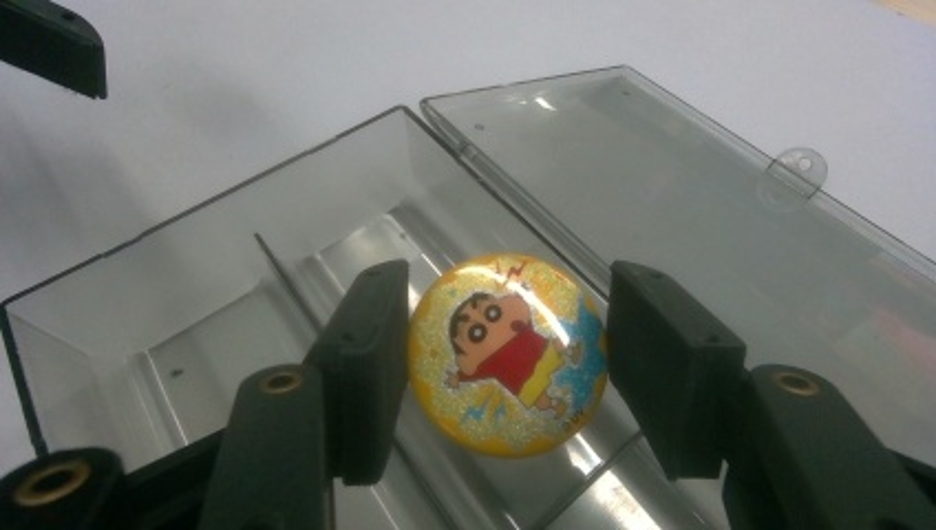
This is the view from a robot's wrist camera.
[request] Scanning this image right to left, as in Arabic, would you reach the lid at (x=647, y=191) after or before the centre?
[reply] Before
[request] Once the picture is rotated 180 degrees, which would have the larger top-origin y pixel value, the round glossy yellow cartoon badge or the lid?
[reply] The lid
